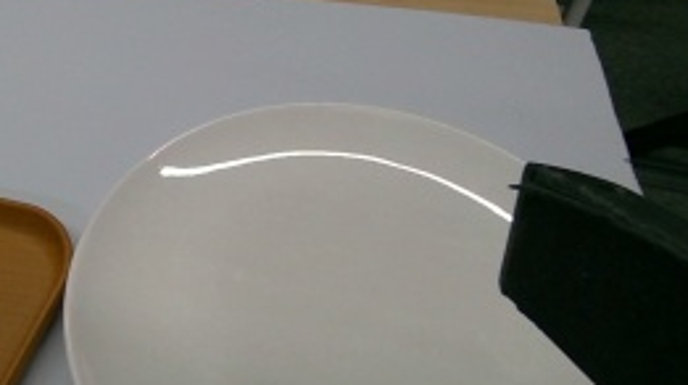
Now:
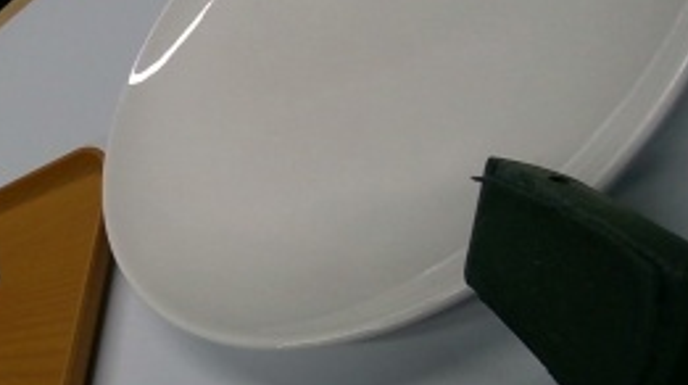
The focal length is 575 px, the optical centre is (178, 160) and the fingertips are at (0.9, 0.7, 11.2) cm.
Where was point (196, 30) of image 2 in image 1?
[240, 167]
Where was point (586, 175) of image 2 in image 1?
out of view
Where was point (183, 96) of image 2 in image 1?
[194, 215]
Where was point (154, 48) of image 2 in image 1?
[183, 150]
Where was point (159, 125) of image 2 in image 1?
[158, 229]
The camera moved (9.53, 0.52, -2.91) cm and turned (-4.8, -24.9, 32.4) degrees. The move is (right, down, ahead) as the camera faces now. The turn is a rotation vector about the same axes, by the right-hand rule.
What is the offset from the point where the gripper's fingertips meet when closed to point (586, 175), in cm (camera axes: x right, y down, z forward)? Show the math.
Same point in image 1: out of view, so can't triangulate
Depth ~ 10.9 cm
Right of the camera = (x - centre x) * depth / focal length = (586 - 178) * 10.9 / 575 = 7.7 cm
Down from the camera = (y - centre y) * depth / focal length = (175 - 160) * 10.9 / 575 = 0.3 cm
From the fingertips = (right, down, depth) - fingertips = (7.7, 0.3, 10.9) - (0.9, 0.7, 11.2) = (6.8, -0.4, -0.3) cm
If I closed now, would that point be between the fingertips? no
